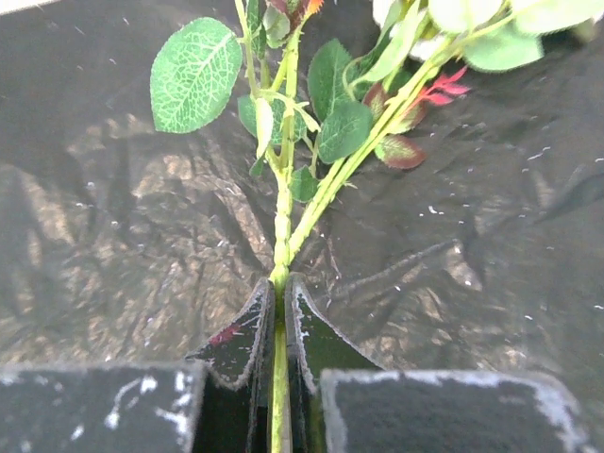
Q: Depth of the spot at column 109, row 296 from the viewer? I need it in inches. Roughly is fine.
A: 10 inches
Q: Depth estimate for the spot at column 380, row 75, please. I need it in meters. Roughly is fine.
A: 0.21 meters
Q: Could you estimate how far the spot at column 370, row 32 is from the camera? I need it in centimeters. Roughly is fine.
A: 25 centimeters
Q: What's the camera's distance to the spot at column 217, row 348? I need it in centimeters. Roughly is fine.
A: 8 centimeters
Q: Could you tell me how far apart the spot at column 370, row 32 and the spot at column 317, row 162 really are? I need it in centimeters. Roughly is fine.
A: 9 centimeters
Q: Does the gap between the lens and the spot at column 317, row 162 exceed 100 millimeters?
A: yes
